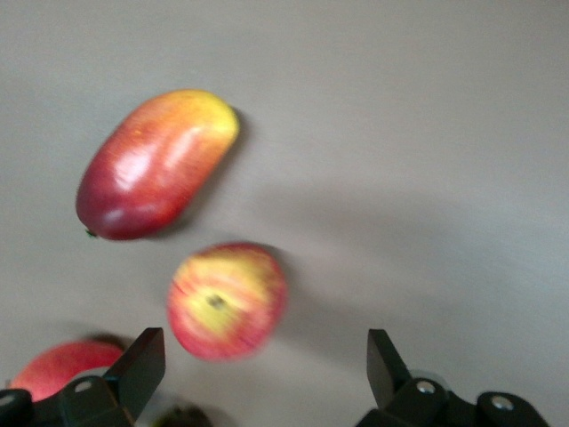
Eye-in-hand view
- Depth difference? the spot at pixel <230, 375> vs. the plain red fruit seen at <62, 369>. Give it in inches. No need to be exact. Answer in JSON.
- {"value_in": 2}
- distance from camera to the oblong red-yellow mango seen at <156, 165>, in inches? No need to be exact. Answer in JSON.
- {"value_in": 8}
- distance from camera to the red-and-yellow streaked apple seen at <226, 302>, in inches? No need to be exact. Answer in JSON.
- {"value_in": 8}
